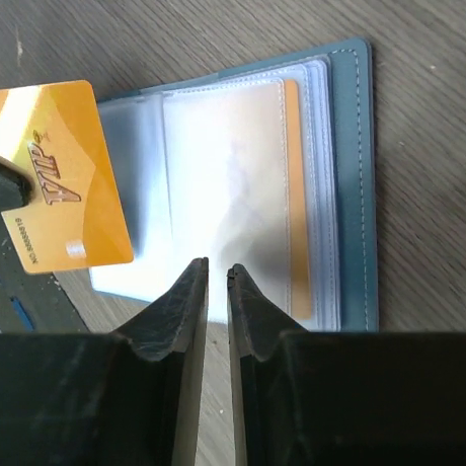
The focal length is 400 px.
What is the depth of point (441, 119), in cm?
11.7
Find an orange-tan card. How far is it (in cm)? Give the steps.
Location: (43, 131)
Opposite edges: (22, 88), (67, 269)
Apparent size = sqrt((67 - 22)**2 + (269 - 88)**2) = 187 px
True size ~ 8.1 cm
Distance from the camera = focal length * true size / apparent size = 400 * 8.1 / 187 = 17.3 cm
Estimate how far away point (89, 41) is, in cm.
20.0
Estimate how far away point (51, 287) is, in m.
0.268
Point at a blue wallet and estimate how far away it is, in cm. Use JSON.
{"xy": [198, 146], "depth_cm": 15.9}
